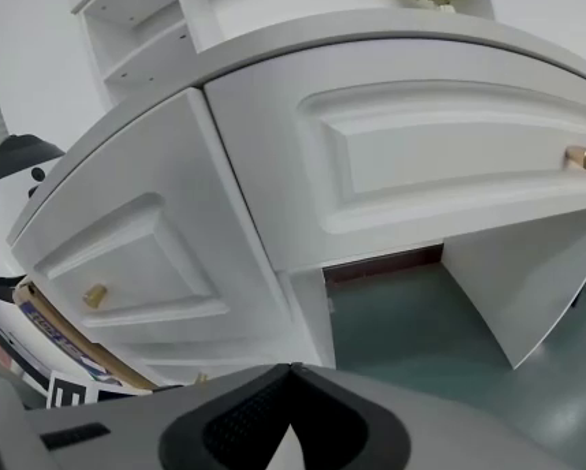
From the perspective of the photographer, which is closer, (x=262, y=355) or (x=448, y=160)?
(x=448, y=160)

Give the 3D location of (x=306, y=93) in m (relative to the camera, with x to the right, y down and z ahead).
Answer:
(0.008, -0.081, 0.109)

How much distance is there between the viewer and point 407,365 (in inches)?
21.83

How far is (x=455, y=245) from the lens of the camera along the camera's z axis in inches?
30.18

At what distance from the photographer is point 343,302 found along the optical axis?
868 millimetres

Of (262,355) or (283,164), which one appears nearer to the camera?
(283,164)

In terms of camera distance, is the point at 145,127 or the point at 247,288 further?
the point at 247,288

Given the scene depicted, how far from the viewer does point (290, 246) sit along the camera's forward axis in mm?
158

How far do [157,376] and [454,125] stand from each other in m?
0.570

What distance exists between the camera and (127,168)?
4.61 inches

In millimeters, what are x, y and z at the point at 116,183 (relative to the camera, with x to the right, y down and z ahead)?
(-124, -41, 121)

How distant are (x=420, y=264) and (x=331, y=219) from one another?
3.255 ft

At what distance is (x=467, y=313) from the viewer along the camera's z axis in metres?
0.634

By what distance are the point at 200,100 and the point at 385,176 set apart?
0.124m

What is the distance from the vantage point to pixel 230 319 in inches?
7.34

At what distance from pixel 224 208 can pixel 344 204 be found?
83 mm

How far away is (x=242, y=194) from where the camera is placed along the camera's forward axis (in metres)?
0.141

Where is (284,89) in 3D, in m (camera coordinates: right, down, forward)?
(-0.004, -0.083, 0.108)

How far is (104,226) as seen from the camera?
140mm

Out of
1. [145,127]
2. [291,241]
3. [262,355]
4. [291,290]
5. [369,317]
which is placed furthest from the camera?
[369,317]

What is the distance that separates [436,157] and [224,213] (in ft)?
0.484

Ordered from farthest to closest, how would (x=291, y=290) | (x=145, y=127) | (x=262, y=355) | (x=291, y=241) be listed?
(x=262, y=355)
(x=291, y=290)
(x=291, y=241)
(x=145, y=127)

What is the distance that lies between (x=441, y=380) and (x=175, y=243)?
2.607ft
